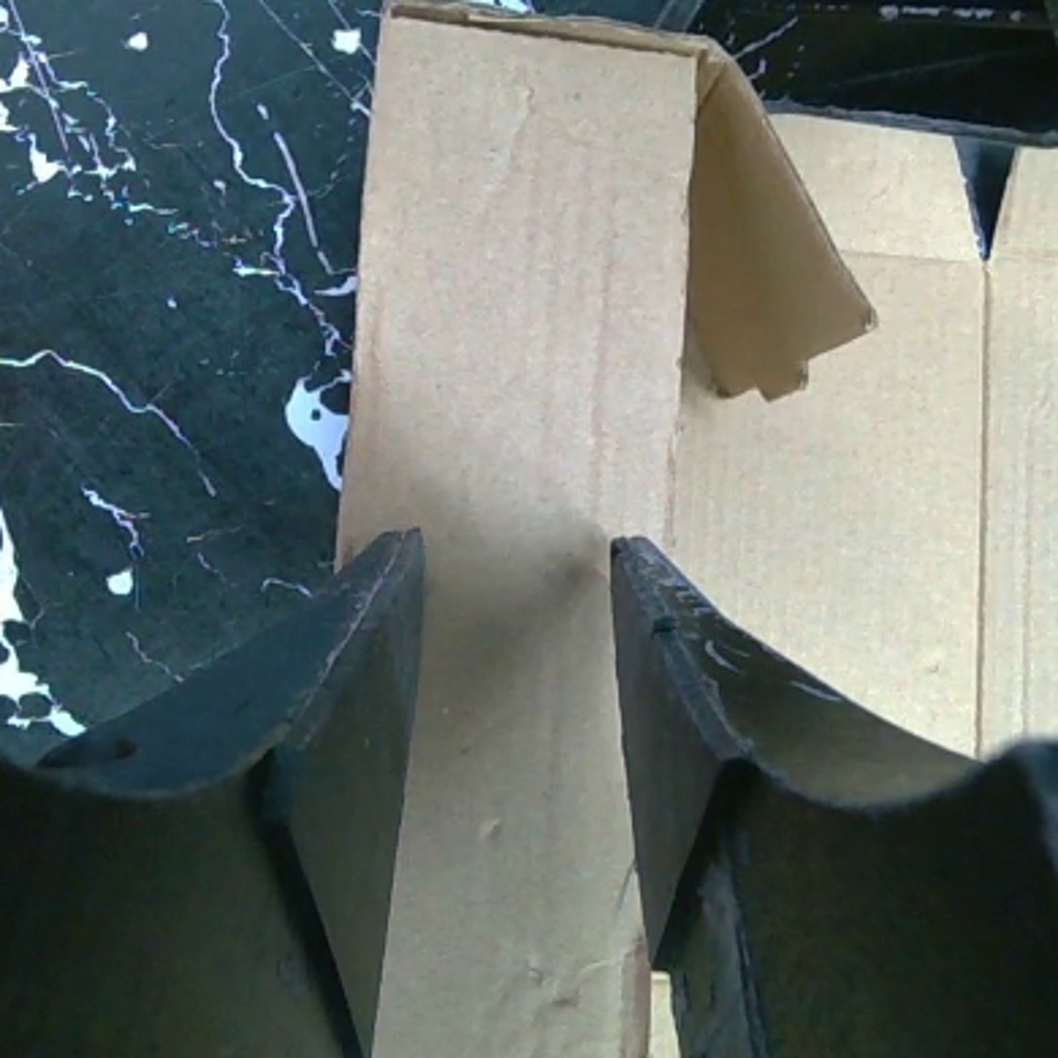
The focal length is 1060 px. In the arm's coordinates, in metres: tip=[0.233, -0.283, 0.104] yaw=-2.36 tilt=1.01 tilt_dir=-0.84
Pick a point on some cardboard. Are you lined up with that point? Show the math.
Cardboard: pixel (587, 188)
Going straight down, the gripper lands at: (511, 559)
Offset right in the picture ~ 0.010 m
Offset up in the picture ~ 0.056 m
Picture right, in the arm's axes = (cos(yaw), sin(yaw)) = (cos(-2.36), sin(-2.36)) = (-0.710, -0.704)
Picture up, in the arm's axes = (-sin(yaw), cos(yaw)) = (0.704, -0.710)
Move = offset right * picture right + offset up * picture up = 0.010 * (-0.710, -0.704) + 0.056 * (0.704, -0.710) = (0.032, -0.047) m
Goal = tip + move = (0.233, -0.283) + (0.032, -0.047) = (0.265, -0.330) m
Length of the move = sqrt(0.032**2 + (-0.047)**2) = 0.057 m
Lined up (within 0.02 m)? 0.057 >= 0.02, so no
